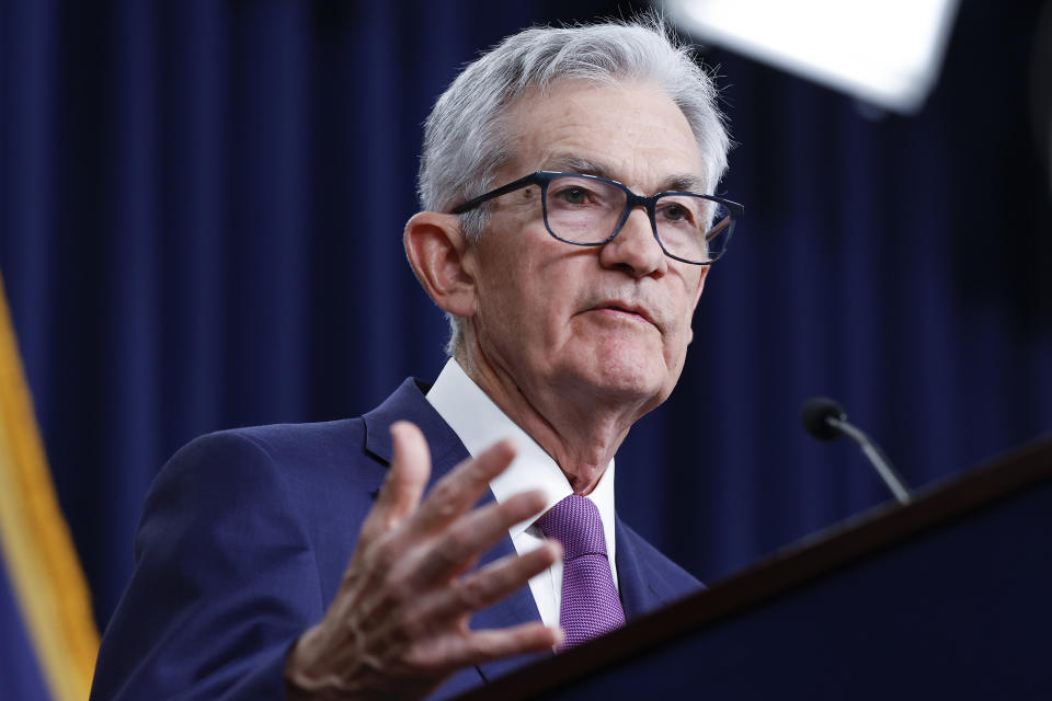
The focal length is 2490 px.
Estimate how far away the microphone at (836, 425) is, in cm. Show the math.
Edge pixels: (801, 410), (910, 493)
True span parallel to the image plane ~ 22.4 cm
Apparent span = sqrt((910 - 801)**2 + (493 - 410)**2) = 137 px
Depth = focal length * true span / apparent span = 2490 * 22.4 / 137 = 407.1 cm
